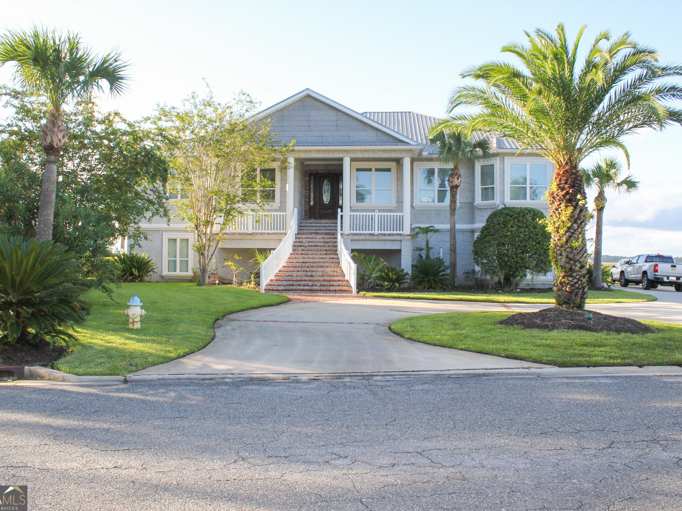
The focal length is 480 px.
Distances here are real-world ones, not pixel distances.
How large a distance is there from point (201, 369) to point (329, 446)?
3.08m

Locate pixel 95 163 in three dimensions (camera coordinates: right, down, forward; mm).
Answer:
(-6339, -2372, 12353)

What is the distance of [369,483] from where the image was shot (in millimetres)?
3269

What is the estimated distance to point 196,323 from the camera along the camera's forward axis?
963cm

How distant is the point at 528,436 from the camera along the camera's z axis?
4163mm

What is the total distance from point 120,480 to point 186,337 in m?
5.11

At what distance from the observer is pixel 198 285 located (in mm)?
17401

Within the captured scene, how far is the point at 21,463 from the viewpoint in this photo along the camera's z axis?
11.4ft

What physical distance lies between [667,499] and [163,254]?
20.4m

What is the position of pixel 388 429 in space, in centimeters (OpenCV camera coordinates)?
(42, 157, 436)

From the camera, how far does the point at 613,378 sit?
20.5ft

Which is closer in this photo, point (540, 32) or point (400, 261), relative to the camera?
point (540, 32)

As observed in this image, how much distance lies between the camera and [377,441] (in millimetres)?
4044

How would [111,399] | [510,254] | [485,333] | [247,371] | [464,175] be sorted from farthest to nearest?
[464,175], [510,254], [485,333], [247,371], [111,399]

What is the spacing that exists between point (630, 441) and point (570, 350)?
3468 mm

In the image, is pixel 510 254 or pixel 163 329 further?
pixel 510 254

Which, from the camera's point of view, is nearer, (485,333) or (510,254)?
(485,333)

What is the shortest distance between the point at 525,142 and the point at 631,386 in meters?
6.19

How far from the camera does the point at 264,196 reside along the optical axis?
59.9 ft

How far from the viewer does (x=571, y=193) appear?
9523 mm

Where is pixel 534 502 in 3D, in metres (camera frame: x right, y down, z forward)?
(1.20, 1.53, 3.01)

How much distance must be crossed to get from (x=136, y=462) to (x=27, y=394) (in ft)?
9.07

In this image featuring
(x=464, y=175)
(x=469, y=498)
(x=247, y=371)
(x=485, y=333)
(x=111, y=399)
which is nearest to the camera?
(x=469, y=498)
